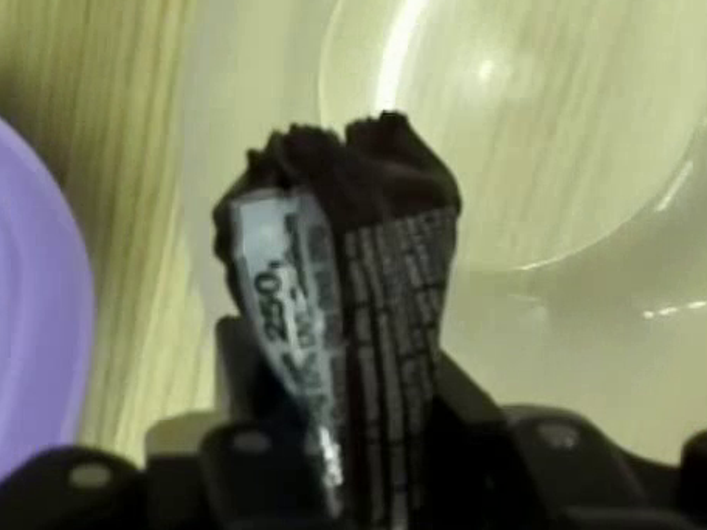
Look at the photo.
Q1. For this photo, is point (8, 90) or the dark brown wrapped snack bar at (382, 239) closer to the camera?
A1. The dark brown wrapped snack bar at (382, 239).

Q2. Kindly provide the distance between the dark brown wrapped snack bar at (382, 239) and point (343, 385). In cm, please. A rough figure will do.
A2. 2 centimetres.

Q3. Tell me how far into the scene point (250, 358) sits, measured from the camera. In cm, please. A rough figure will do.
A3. 15 centimetres.

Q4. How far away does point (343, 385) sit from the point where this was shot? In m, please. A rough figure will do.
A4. 0.14 metres.

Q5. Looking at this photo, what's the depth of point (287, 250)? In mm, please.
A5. 146 millimetres.

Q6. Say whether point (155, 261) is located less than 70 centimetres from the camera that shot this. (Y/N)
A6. Y.

